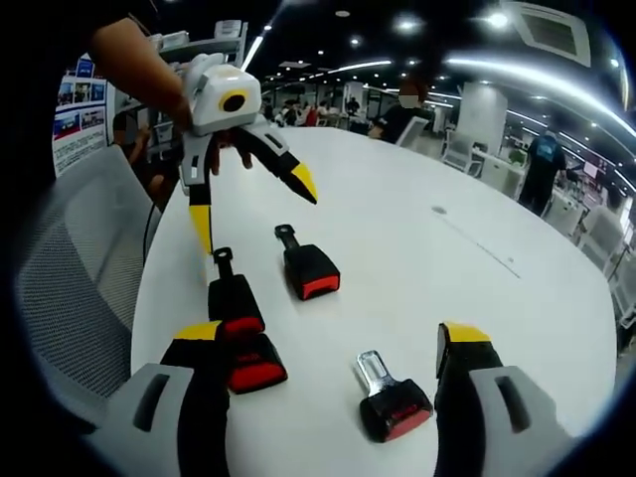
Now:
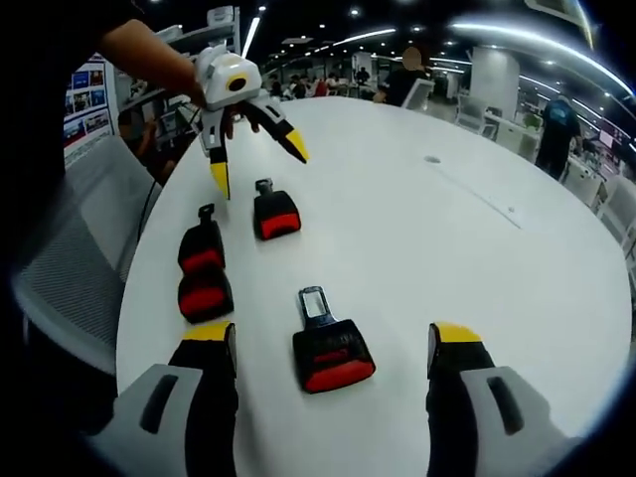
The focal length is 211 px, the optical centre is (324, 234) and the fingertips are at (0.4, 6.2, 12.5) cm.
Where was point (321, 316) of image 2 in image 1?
[382, 378]
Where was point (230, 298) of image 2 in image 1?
[282, 369]
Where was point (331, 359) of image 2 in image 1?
[404, 414]
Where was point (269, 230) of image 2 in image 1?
[309, 291]
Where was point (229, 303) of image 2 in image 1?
[283, 375]
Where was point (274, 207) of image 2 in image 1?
[311, 264]
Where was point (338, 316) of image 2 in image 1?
[397, 376]
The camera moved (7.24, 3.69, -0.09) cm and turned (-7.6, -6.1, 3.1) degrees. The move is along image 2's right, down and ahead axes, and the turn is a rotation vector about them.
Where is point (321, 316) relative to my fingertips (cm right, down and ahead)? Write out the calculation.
Same point in image 1: (382, 378)
Lens distortion: too large to triangulate
Depth by eye: about 15.2 cm
Right of the camera: about -0.3 cm
Down from the camera: about 6.3 cm
From the fingertips = (right, down, depth) - fingertips = (-0.3, 6.3, 15.2) - (0.4, 6.2, 12.5) = (-0.7, 0.1, 2.7) cm
Would closing now pinch that exact spot? no
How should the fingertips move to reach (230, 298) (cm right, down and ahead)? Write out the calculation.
Same point in image 1: (282, 369)
Lens distortion: too large to triangulate
Depth by eye: about 16.5 cm
Right of the camera: about -8.3 cm
Down from the camera: about 5.6 cm
From the fingertips = (right, down, depth) - fingertips = (-8.3, 5.6, 16.5) - (0.4, 6.2, 12.5) = (-8.7, -0.6, 4.0) cm
Would closing now pinch that exact spot? no
